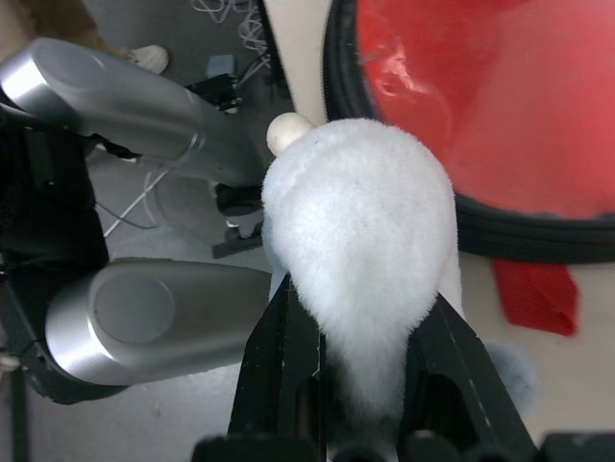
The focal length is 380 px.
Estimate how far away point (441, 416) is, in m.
0.062
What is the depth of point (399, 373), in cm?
6.5
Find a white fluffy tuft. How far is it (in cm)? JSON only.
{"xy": [359, 201], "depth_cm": 6.6}
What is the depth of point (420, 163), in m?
0.071
